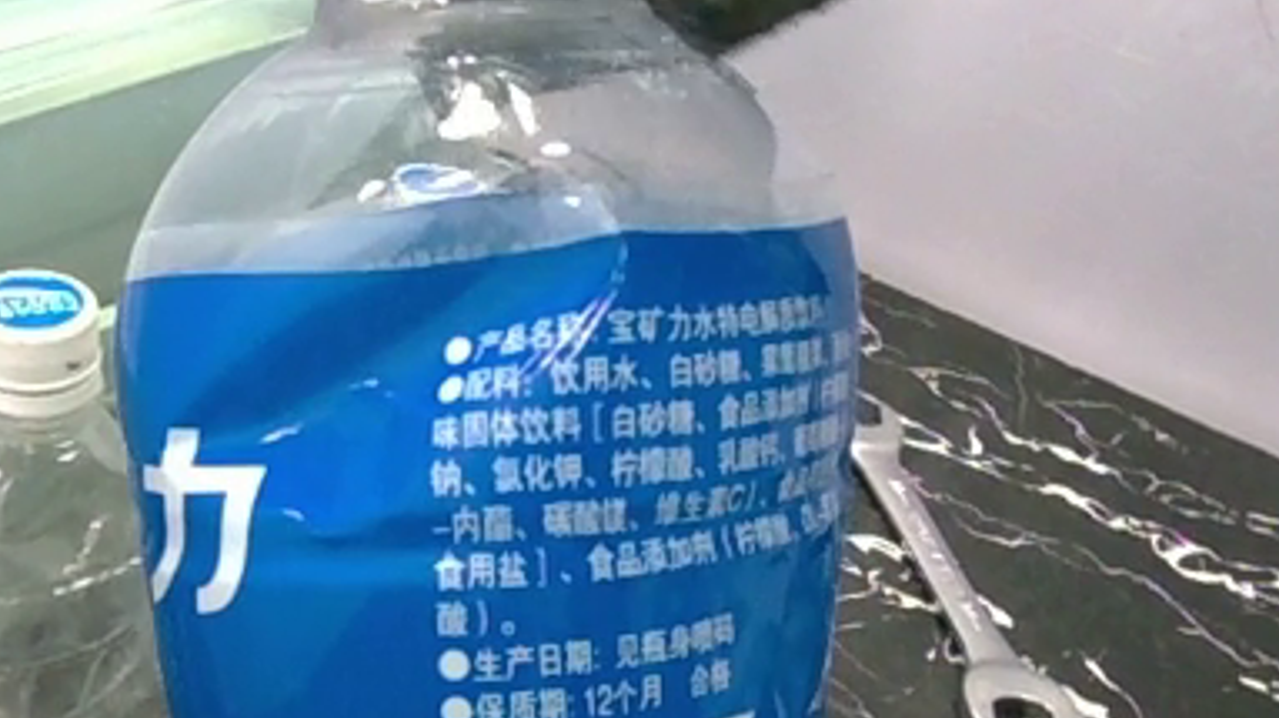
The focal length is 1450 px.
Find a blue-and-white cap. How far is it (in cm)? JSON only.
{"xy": [28, 305], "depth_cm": 32.9}
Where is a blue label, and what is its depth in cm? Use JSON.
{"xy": [489, 462], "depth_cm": 8.8}
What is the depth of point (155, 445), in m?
0.099
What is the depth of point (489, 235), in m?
0.089
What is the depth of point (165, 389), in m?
0.098
